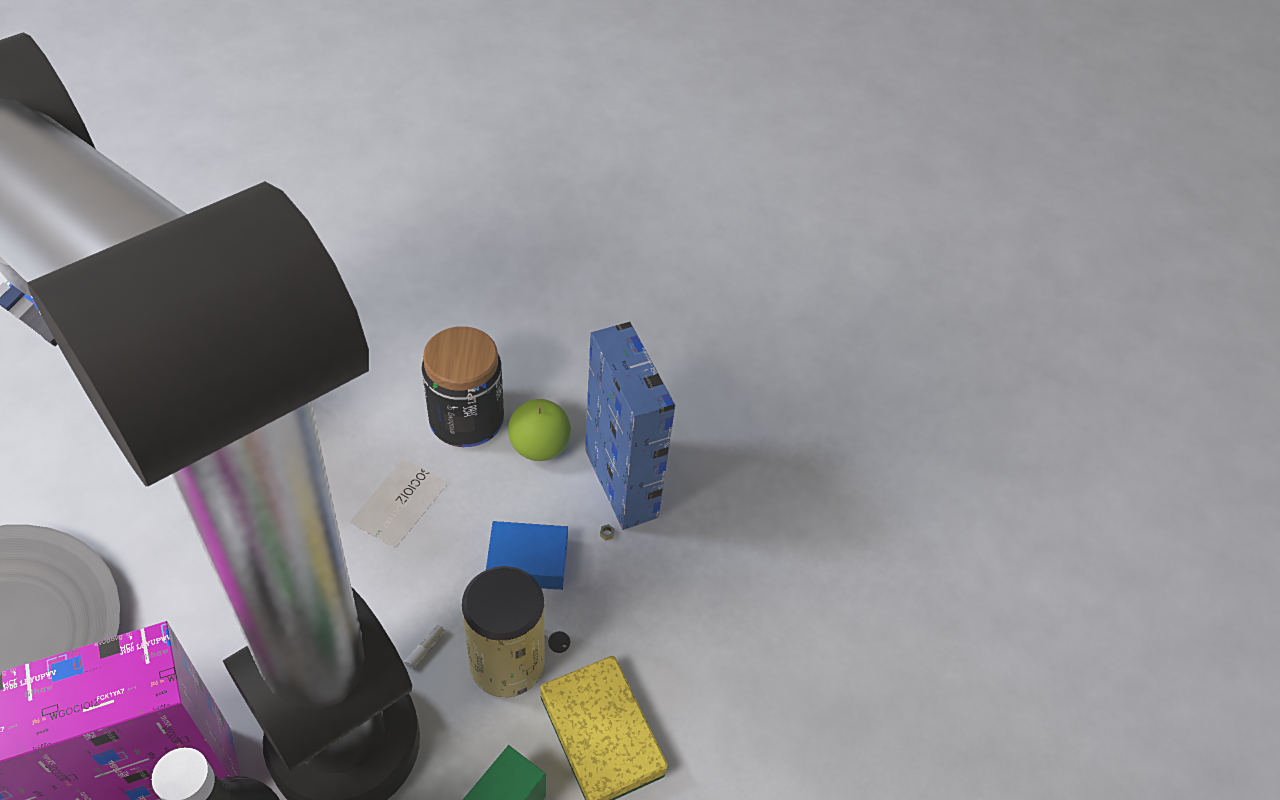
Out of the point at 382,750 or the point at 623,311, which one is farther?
the point at 623,311

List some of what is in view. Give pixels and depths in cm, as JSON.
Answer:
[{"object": "jar", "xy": [463, 386], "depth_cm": 106.8}, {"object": "box", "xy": [530, 550], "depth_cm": 105.3}]

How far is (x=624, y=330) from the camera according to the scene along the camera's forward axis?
1.011 m

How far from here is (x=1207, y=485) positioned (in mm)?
1180

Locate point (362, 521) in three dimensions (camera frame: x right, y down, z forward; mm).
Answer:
(-265, 116, 1089)

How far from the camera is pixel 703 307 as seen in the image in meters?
1.284

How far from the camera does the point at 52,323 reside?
0.444 m

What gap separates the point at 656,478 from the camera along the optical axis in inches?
41.35

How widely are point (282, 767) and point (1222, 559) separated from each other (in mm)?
898

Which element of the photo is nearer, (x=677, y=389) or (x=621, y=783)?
(x=621, y=783)

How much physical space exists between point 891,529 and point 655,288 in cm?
38.4

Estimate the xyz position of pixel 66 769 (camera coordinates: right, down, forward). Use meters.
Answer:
(-0.389, 0.250, 0.773)

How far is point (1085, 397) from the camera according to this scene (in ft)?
4.071

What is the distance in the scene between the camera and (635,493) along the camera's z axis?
1056mm

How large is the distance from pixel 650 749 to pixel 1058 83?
1.118 metres

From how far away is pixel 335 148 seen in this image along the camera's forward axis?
1.403 m

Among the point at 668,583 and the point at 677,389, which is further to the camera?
the point at 677,389

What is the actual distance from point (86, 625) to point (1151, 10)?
5.342 ft
